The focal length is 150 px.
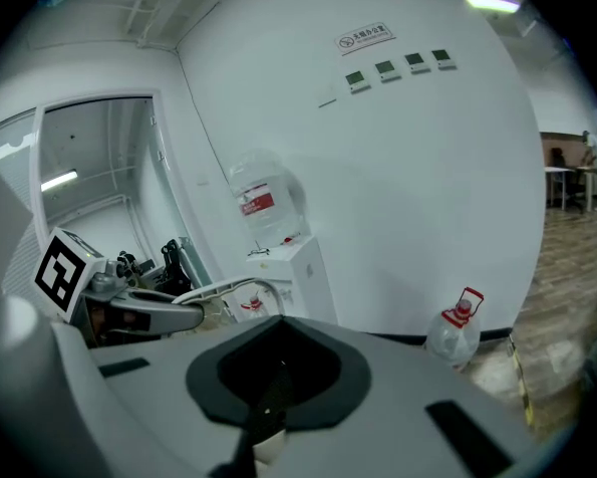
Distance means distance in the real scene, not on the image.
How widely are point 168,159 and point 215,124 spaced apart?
1.271 feet

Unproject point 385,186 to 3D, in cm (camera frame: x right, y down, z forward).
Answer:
(33.9, -20.5, 53.1)

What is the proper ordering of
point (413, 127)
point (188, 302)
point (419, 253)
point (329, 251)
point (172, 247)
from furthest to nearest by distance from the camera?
point (172, 247), point (329, 251), point (419, 253), point (413, 127), point (188, 302)

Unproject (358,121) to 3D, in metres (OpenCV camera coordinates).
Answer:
(0.231, -0.448, 0.476)

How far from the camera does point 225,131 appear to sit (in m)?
0.753

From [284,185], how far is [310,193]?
0.133m

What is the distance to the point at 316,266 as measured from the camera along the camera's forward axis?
73.5cm

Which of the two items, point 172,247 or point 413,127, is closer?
point 413,127

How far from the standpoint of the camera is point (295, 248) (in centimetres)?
62.6

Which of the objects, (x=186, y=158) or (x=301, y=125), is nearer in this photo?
(x=301, y=125)

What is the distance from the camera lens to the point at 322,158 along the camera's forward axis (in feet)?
1.967

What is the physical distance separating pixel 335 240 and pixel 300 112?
0.604m

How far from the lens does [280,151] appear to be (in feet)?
2.187

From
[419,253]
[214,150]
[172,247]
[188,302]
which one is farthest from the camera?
[172,247]

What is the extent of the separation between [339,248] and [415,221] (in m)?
0.358

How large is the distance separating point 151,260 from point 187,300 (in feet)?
14.161

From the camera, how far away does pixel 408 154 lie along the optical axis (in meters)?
0.444

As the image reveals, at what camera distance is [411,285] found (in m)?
0.615

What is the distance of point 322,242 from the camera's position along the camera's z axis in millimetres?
763

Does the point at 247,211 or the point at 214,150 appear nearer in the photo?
the point at 247,211

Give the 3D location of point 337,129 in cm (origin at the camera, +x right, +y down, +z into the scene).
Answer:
(15.9, -43.8, 52.4)

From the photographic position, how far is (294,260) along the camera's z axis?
59.2 cm

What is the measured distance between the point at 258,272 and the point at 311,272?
24.7 centimetres
